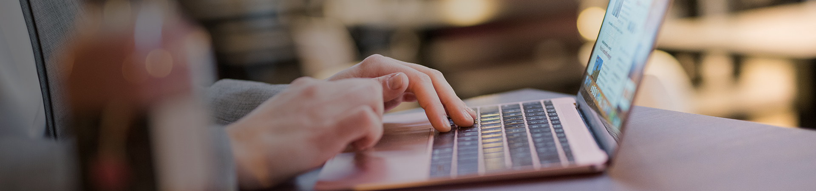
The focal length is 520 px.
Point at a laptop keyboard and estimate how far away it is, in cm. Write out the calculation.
Position in the image: (502, 140)
Endpoints: (432, 155), (562, 129)
Size in the image = √((562 − 432)² + (155 − 129)²) = 133 px
Physical size ≈ 11.5 cm
Distance = focal length × physical size / size in the image = 520 × 11.5 / 133 = 45.0 cm
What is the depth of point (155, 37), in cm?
26.0
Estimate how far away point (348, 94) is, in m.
0.434
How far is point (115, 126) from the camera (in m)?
0.300
